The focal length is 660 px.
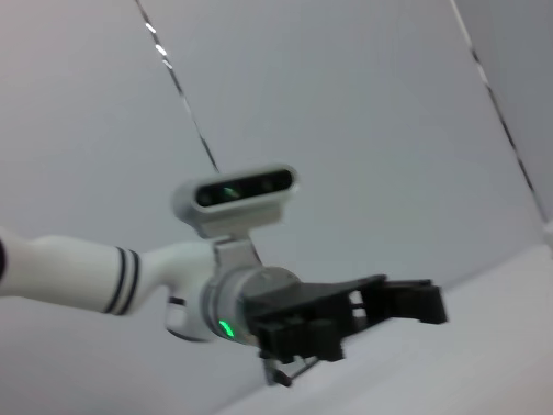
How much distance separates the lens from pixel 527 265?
0.914 metres

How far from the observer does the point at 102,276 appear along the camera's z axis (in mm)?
546

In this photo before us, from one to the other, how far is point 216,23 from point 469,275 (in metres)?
0.495

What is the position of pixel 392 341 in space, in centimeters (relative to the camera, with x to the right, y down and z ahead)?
(14.9, 17.3, 85.7)

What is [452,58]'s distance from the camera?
0.925m

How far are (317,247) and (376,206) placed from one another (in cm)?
10.1

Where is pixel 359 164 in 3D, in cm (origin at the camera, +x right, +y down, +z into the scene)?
(11.5, -6.0, 91.5)

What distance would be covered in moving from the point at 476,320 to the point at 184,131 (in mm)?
436

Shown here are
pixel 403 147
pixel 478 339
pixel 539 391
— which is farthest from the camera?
pixel 403 147

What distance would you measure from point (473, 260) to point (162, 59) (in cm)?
51.1

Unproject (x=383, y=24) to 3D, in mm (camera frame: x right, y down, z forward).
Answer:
(147, -251, 907)

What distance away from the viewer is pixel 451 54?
0.925m

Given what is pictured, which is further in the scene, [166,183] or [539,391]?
[166,183]

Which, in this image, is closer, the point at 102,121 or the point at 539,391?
the point at 539,391

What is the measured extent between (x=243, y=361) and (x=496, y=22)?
0.554 metres

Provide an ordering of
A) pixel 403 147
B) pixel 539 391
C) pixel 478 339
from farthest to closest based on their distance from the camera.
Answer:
1. pixel 403 147
2. pixel 478 339
3. pixel 539 391

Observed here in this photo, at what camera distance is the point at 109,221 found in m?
0.857

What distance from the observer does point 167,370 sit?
882 millimetres

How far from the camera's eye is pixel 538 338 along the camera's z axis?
2.235 feet

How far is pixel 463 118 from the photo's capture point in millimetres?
934

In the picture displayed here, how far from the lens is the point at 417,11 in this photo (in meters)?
0.913

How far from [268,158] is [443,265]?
29.2 cm
